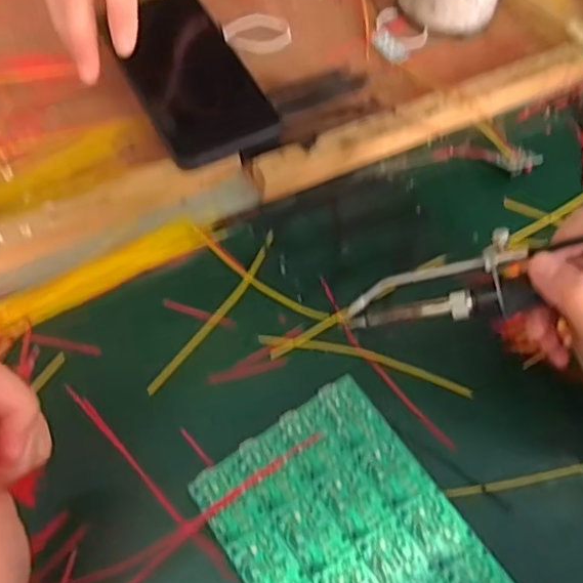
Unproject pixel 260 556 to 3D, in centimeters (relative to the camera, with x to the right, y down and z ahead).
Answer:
(-1.4, 12.7, 30.7)

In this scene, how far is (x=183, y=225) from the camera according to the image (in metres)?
0.41

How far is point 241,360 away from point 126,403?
0.07 meters

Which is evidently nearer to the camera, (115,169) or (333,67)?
(115,169)

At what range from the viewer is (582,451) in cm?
34.9

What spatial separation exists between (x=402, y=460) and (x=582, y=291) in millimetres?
125

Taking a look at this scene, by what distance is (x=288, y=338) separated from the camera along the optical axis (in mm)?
373

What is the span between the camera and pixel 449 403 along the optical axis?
1.235 feet

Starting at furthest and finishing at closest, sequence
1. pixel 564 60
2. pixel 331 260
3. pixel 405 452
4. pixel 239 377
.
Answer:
pixel 564 60 > pixel 331 260 > pixel 239 377 > pixel 405 452

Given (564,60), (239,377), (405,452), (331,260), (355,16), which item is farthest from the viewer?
(355,16)

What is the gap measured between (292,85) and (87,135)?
15.3 centimetres

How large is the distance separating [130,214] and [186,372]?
11.3 cm

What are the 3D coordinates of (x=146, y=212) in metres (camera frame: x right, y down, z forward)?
(-0.094, -0.052, 0.410)

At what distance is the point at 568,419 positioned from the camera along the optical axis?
0.35m

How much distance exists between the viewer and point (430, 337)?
37.9cm

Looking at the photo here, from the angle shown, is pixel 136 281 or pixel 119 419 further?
pixel 136 281

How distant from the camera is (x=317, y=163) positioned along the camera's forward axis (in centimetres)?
42.0

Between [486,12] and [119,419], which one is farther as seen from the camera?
[486,12]

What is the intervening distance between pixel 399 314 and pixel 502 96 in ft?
0.74

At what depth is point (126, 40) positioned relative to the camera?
1.352ft

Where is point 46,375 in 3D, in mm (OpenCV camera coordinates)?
(-138, 47, 363)

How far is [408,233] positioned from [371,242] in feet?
0.09

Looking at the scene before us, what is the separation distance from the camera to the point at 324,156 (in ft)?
1.38
